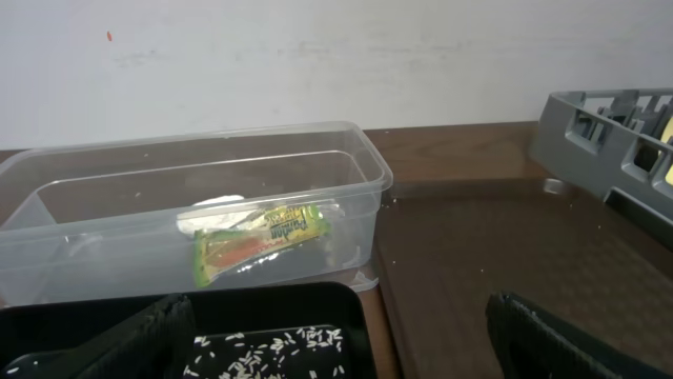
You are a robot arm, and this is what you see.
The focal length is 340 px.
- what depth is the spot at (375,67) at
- It's about 0.574 m away.
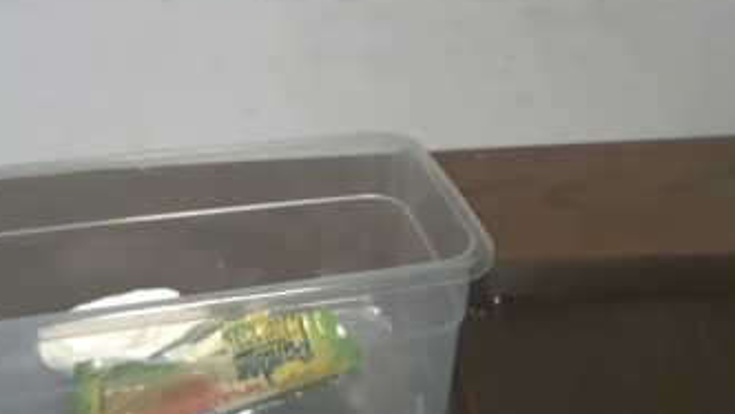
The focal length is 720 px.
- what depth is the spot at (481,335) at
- It's about 0.394 m away.
